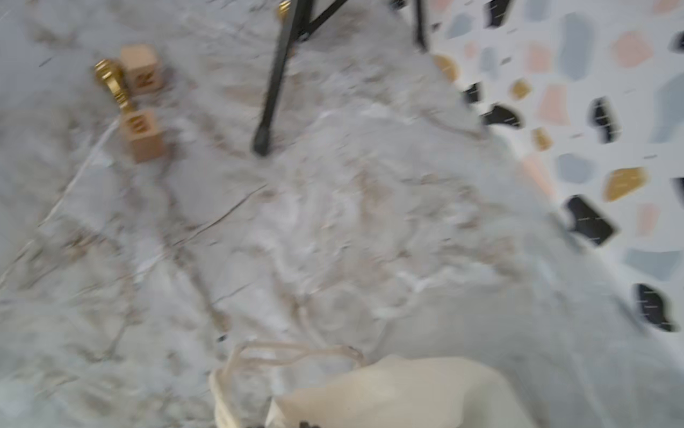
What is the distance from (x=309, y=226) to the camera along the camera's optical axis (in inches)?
13.24

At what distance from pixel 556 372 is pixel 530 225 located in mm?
144

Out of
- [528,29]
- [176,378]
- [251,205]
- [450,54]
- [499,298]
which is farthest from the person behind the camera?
[450,54]

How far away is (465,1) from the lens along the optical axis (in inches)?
19.80

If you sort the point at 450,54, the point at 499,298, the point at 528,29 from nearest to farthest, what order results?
the point at 499,298, the point at 528,29, the point at 450,54

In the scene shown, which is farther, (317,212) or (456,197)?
(456,197)

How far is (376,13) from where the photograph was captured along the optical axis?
0.549 meters

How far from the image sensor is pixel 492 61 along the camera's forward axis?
0.494 meters

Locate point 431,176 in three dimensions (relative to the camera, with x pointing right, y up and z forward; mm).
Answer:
(92, 36, 417)

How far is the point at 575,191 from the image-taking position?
1.482ft

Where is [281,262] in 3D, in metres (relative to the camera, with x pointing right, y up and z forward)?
(-0.055, -0.040, 0.309)

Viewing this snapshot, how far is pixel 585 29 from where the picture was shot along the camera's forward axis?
0.414 meters

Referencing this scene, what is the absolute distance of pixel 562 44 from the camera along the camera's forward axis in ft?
1.417

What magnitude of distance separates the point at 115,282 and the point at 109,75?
0.638 ft

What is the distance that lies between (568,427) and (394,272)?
0.585 ft

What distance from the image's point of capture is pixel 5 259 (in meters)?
0.236

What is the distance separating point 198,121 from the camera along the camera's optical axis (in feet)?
1.171

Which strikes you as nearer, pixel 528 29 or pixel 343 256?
pixel 343 256

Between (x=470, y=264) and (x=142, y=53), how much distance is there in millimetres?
375

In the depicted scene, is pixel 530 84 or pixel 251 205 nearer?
pixel 251 205

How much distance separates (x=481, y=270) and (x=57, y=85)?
450 mm

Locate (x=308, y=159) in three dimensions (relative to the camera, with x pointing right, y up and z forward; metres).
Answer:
(-0.038, 0.051, 0.375)

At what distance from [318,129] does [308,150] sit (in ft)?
0.105
